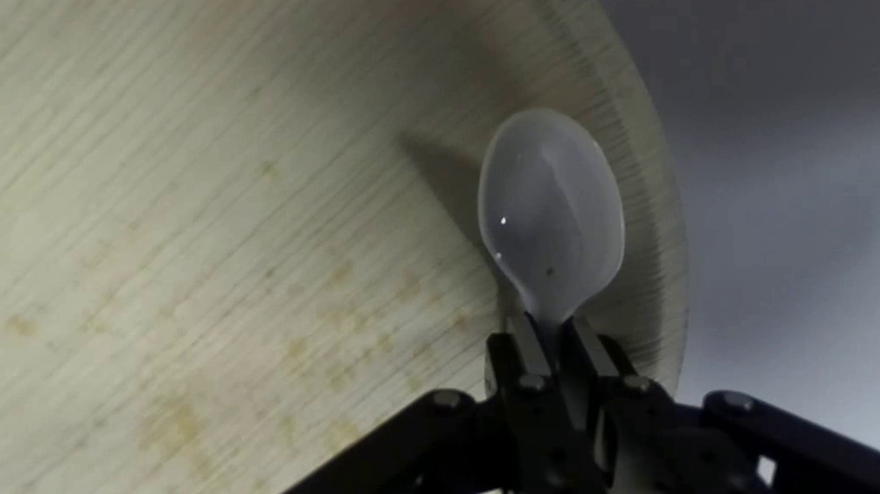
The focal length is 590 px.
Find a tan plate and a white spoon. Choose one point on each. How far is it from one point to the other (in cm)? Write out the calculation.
Tan plate: at (216, 216), depth ≈ 17.6 cm
White spoon: at (553, 204), depth ≈ 16.4 cm
Offset in the image plane ≈ 9.8 cm
Depth offset = 17.6 - 16.4 = 1.2 cm
Distance = √(offset in the image plane² + depth offset²) = √(9.8² + 1.2²) = 9.9 cm
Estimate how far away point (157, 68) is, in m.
0.166
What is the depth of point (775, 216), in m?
0.168
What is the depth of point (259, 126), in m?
0.170
